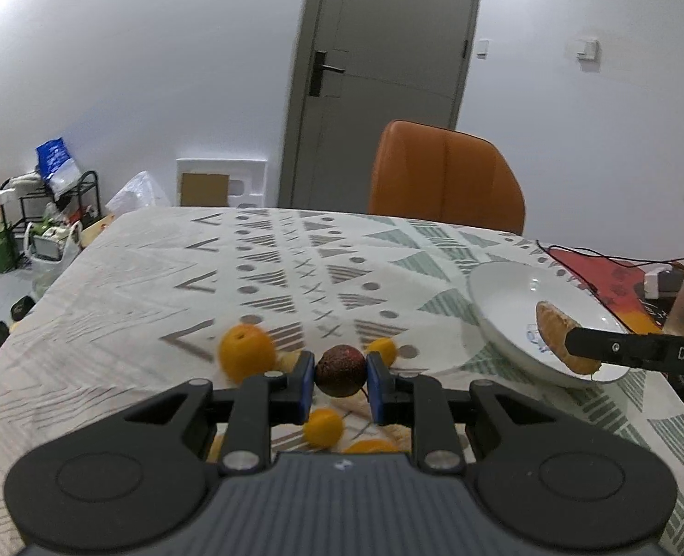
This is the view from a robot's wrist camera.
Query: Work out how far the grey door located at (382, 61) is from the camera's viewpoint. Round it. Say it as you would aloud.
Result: one hundred forty-five centimetres
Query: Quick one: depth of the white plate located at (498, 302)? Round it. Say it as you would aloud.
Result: thirty-six centimetres
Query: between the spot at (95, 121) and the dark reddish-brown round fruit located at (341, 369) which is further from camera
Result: the spot at (95, 121)
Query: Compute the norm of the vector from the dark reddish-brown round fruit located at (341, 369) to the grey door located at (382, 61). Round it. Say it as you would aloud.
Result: one hundred seventy-three centimetres
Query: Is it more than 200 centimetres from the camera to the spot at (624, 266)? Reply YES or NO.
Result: NO
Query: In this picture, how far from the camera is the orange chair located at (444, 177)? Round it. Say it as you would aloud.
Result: eighty-three centimetres
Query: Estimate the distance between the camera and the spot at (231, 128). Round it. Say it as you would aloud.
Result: one hundred forty-nine centimetres
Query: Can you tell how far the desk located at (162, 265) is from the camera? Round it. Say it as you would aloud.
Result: thirty-four centimetres
